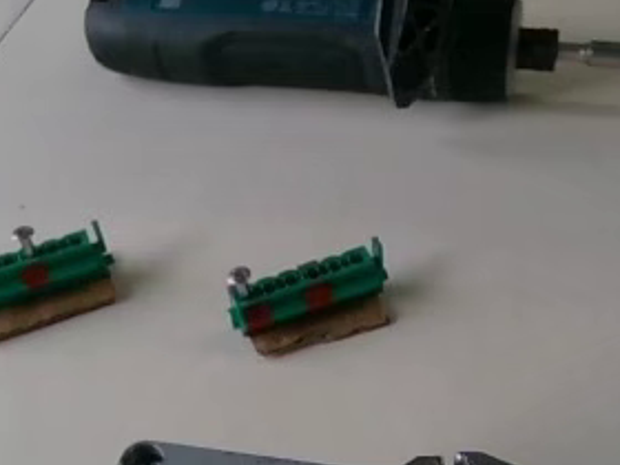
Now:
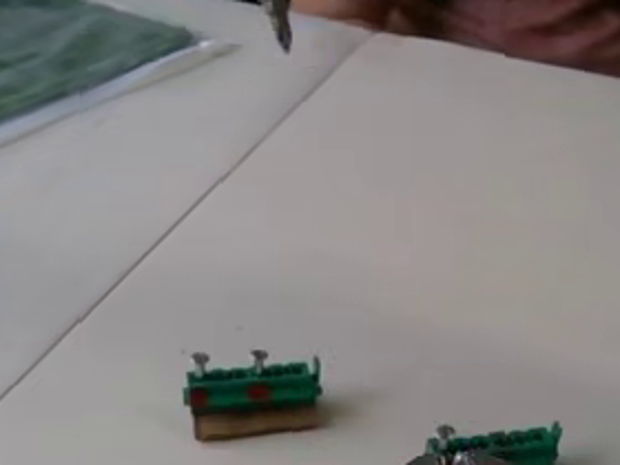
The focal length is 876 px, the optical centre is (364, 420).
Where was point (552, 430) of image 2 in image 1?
[372, 249]
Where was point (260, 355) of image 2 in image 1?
[24, 233]
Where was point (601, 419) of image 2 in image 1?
[436, 225]
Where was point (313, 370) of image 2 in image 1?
[94, 237]
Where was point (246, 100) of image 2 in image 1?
out of view
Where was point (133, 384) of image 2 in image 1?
out of view
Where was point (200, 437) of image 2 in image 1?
out of view
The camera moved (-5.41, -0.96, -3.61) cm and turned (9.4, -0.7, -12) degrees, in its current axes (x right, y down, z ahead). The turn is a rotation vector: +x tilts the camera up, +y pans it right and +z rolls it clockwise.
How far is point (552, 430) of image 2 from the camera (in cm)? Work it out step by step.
Same point in image 1: (372, 249)
Lens distortion: small
Without the rotation = (372, 249) rotated by (-9.4, 0.7, 12) degrees = (402, 400)
Shift in x = 402 - 552 = -150 px
Pixels from centre = 402 - 364 = 38 px
Depth = (focal length * move right - pixels from centre * move ahead) / shift = (876 * (-5.41) - 38 * (-3.61)) / (-150) = (-4739.16 - (-137.18)) / (-150) = -4601.98 / (-150) = 30.7 cm
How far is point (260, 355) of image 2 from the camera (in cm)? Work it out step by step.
Same point in image 1: (24, 233)
Lens distortion: small
Without the rotation = (24, 233) rotated by (-9.4, 0.7, 12) degrees = (75, 316)
Shift in x = 75 - 260 = -185 px
Pixels from centre = 75 - 364 = -289 px
Depth = (focal length * move right - pixels from centre * move ahead) / shift = (876 * (-5.41) - (-289) * (-3.61)) / (-185) = (-4739.16 - 1043.29) / (-185) = -5782.45 / (-185) = 31.3 cm
